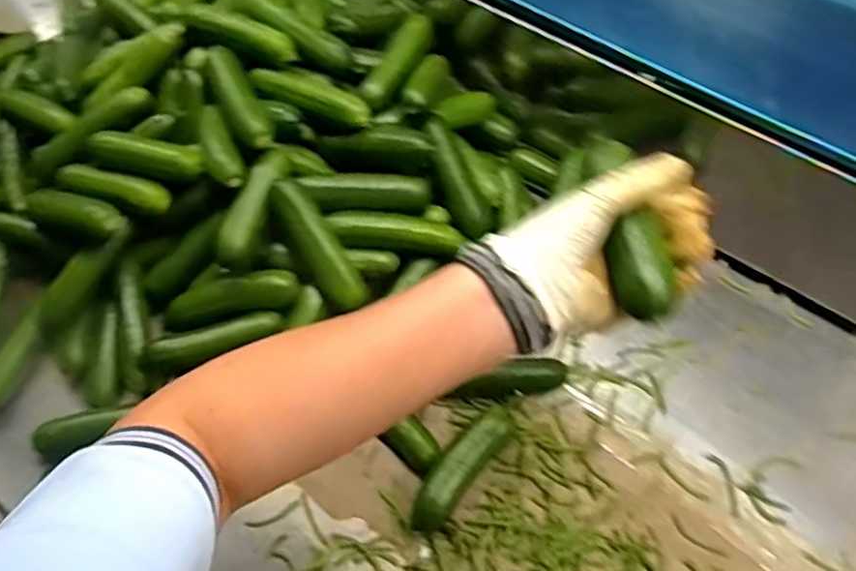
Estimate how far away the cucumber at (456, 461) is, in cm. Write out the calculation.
Edges: (506, 407), (412, 528)
True size ≈ 12.1 cm
Size in pixels = √((506 − 412)² + (528 − 407)²) = 153 px
Focal length ≈ 670 px
Depth = focal length × true size / size in pixels = 670 × 12.1 / 153 = 53.0 cm
